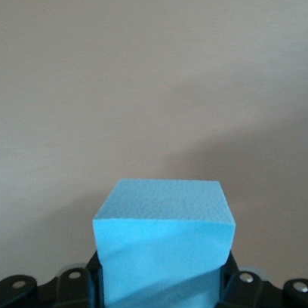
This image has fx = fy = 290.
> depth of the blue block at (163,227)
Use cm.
Around 12.1 centimetres.
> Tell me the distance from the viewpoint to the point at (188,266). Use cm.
12.3 centimetres.
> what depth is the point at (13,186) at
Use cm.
It's 27.5 centimetres away.
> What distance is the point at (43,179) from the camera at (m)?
It's about 0.275 metres away.
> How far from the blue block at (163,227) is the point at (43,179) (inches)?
7.3 inches
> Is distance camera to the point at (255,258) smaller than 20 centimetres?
no
